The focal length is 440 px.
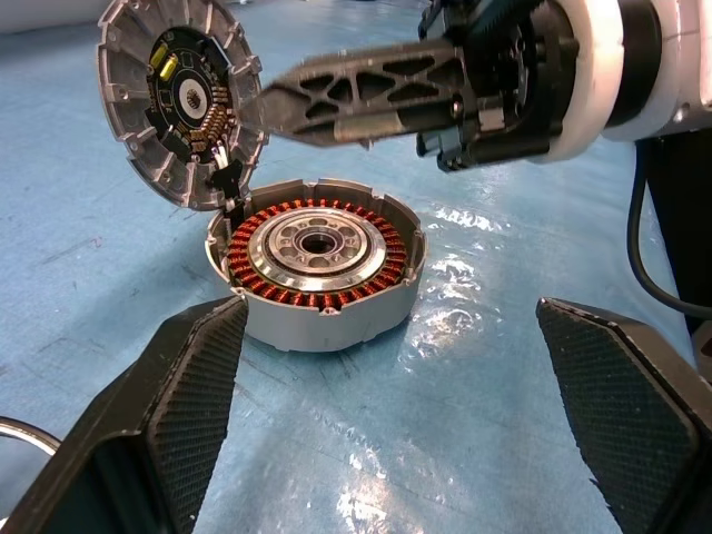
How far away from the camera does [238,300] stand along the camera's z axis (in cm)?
9.9

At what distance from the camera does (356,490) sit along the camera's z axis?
0.137 m

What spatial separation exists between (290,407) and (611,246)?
212 mm

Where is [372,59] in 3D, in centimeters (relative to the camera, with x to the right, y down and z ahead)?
(0.5, -6.1, 12.5)

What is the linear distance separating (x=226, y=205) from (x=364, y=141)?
84 mm

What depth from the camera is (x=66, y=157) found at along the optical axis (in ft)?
0.952

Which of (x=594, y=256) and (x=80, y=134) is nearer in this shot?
(x=594, y=256)

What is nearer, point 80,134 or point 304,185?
point 304,185

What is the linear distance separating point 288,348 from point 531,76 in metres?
0.123

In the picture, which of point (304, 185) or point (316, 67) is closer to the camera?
point (316, 67)

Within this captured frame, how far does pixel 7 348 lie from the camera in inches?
6.61

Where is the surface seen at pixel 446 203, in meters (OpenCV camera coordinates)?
(0.059, -0.044, 0.284)

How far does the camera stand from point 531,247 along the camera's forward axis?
0.251 meters

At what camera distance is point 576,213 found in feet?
0.938

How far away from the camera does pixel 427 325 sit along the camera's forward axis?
19.6 cm

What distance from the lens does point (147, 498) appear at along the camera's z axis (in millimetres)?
62

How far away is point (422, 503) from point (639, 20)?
0.165 m

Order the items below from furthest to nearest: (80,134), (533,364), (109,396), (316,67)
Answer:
(80,134), (533,364), (316,67), (109,396)

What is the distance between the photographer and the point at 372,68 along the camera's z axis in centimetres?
12.6

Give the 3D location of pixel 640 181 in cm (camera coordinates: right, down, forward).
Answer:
(15.4, -4.9, 23.4)

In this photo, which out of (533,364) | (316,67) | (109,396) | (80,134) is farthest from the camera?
(80,134)

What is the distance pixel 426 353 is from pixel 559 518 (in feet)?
0.241

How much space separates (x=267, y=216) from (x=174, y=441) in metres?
0.149
